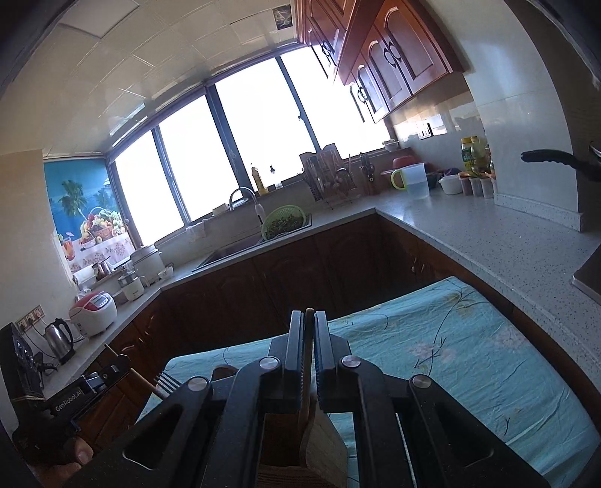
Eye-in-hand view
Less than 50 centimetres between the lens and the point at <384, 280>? No.
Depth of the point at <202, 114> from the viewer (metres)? Somewhere near 1.618 metres.
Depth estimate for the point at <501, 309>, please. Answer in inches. Its depth is about 12.1 inches.
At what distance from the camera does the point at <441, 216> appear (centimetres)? That's 67.1 centimetres.
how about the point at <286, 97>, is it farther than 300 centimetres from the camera No.
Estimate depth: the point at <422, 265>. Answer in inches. Close to 28.7 inches.
